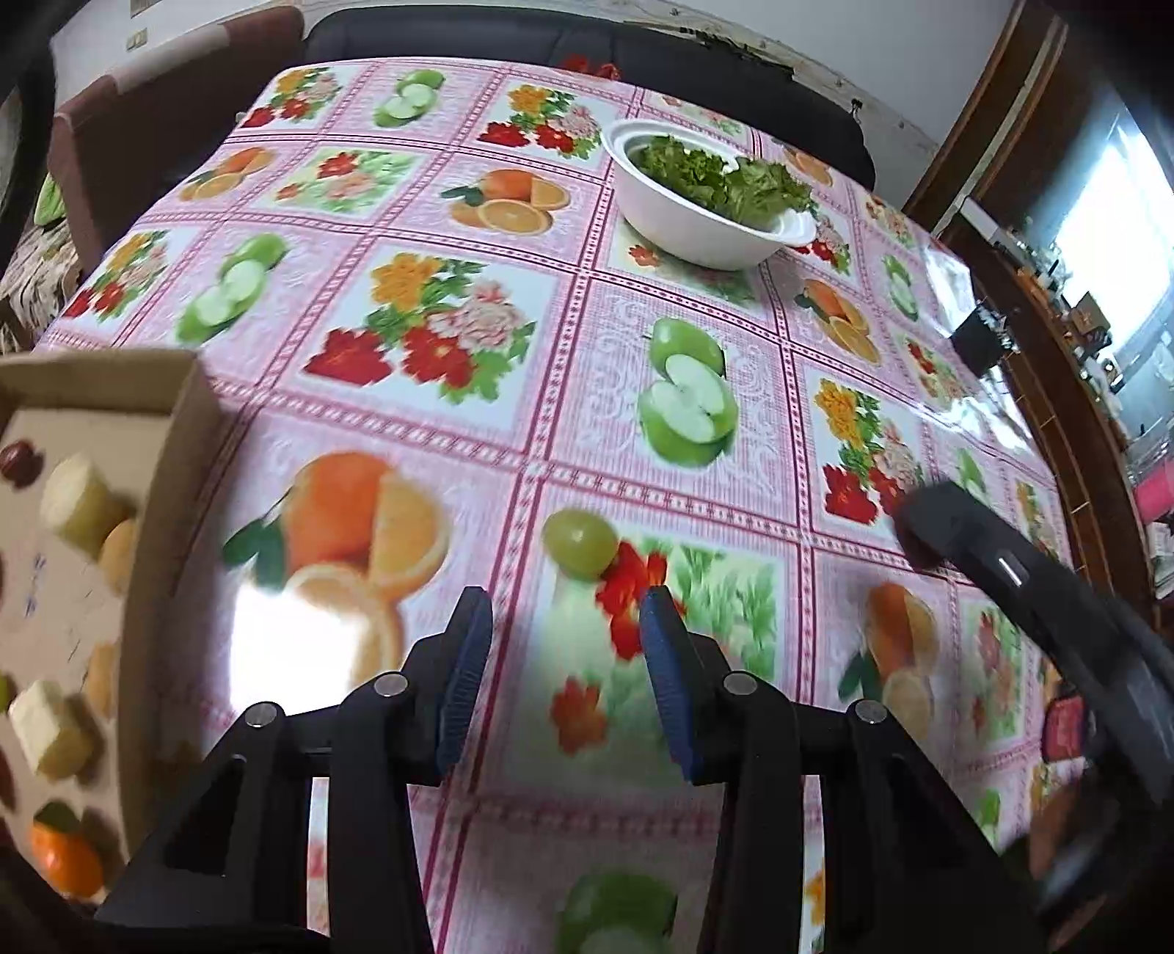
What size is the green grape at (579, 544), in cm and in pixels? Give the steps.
Physical span ~ 2.6 cm
Opposite edges: (542, 527), (612, 559)
Span in the image = sqrt((612 - 542)**2 + (559 - 527)**2) = 77 px
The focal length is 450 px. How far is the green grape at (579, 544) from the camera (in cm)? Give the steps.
Distance = focal length * physical span / span in the image = 450 * 2.6 / 77 = 15.2 cm
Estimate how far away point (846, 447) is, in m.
0.213
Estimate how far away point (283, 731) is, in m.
0.062
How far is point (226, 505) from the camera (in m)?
0.135
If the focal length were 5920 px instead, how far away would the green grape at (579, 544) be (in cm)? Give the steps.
Distance = focal length * physical span / span in the image = 5920 * 2.6 / 77 = 199.9 cm
